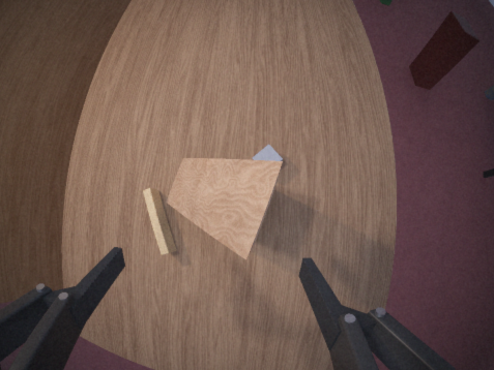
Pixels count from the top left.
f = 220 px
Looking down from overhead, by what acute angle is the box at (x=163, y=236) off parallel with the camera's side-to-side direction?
Approx. 70°.
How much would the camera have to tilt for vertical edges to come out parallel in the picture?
Approx. 80°.
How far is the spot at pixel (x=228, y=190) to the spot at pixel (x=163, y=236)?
Approx. 13 centimetres.
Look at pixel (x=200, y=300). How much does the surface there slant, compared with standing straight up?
Approx. 90°.
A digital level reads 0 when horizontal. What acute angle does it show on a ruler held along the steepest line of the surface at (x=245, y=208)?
Approx. 47°.
